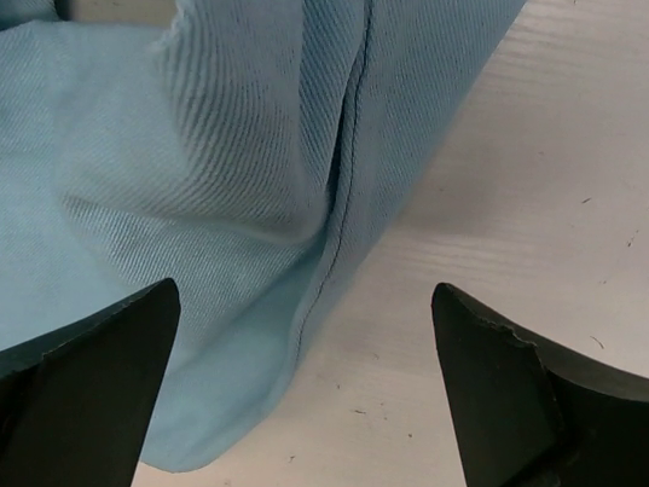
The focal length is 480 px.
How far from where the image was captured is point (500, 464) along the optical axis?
3.70 inches

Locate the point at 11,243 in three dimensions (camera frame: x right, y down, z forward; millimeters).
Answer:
(-165, 0, 247)

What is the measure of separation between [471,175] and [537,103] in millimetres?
35

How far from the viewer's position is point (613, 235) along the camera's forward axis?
185 millimetres

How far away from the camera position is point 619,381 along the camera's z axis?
2.92 inches

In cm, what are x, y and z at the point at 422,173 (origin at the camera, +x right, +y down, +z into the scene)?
(3.9, -2.8, 18.9)

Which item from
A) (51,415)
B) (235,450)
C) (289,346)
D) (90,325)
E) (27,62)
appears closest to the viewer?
(51,415)

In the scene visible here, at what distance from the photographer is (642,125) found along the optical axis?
0.551 ft

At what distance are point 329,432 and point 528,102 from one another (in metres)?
0.19

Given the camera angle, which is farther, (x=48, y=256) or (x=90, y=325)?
(x=48, y=256)

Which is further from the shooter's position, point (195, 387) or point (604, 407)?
point (195, 387)

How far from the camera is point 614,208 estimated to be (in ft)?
0.59

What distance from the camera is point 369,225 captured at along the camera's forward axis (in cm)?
19.2

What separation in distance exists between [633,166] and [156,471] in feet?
1.00

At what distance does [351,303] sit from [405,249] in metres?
0.04

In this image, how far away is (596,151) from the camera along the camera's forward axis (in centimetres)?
17.4

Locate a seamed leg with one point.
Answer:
(289, 150)

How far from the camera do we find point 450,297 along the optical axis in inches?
5.19
